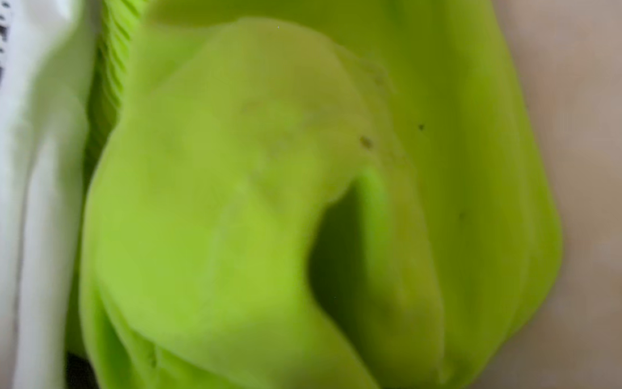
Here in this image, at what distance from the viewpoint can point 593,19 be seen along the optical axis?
0.078 metres

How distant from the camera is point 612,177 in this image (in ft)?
0.244

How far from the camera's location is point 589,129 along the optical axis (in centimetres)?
7.8

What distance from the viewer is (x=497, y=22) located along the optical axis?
3.64 inches

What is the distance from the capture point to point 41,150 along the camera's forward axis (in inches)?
5.09

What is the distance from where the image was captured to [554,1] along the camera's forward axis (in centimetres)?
8.4

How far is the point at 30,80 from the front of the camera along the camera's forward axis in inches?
5.10

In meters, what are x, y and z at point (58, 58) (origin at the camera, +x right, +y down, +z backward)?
(-0.074, -0.038, -0.130)

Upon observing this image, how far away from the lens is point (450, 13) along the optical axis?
3.42 inches

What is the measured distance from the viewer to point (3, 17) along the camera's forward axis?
24.8cm
